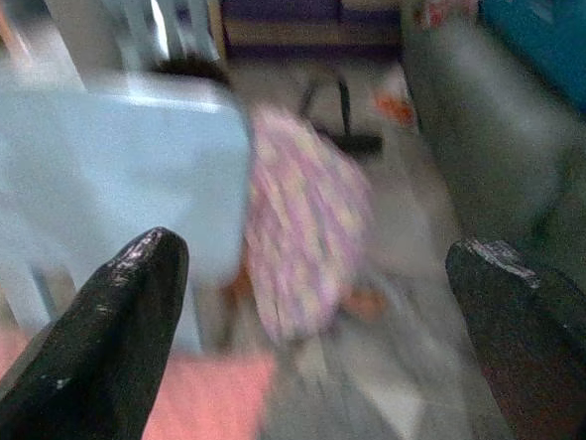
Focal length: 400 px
[request] Find which of the spot at 121,298 and the spot at 102,182 lies farther from the camera.
[a] the spot at 121,298 [b] the spot at 102,182
[reply] b
[request] Find which of the spot at 491,289 and the spot at 247,415 lies farther from the camera.
[a] the spot at 247,415 [b] the spot at 491,289
[reply] a
[request] Find which of the spot at 34,308 and the spot at 452,409 lies farther from the camera.
[a] the spot at 34,308 [b] the spot at 452,409
[reply] b
